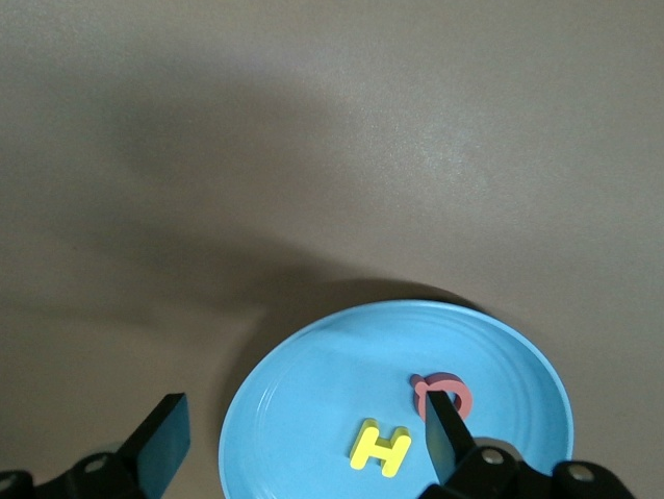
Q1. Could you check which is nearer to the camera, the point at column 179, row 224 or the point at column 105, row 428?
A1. point at column 179, row 224

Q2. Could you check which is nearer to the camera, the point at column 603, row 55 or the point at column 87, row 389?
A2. point at column 603, row 55

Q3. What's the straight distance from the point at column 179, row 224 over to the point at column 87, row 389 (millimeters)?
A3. 114

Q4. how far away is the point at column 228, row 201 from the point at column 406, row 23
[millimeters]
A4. 119

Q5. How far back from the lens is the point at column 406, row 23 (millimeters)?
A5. 183

